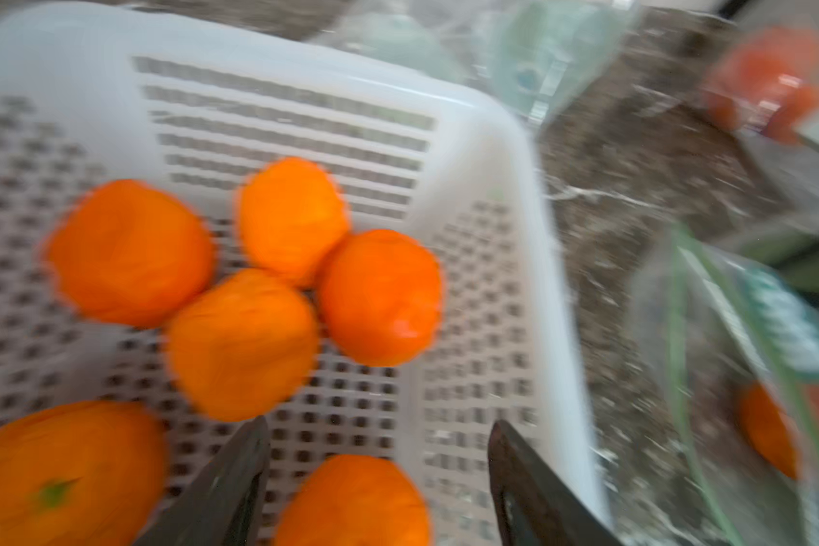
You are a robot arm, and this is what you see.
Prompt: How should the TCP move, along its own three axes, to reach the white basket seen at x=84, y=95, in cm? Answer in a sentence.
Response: It's 15.1 cm left, 8.2 cm up and 12.3 cm forward in the gripper's frame.

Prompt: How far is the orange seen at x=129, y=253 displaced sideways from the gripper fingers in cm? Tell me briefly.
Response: 11.2 cm left, roughly.

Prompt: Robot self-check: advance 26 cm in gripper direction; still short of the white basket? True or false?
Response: False.

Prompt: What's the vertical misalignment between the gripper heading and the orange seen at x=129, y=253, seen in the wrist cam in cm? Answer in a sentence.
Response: Go 2.2 cm up.

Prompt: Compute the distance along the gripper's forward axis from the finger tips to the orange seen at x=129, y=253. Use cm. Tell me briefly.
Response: About 6.9 cm along the axis.

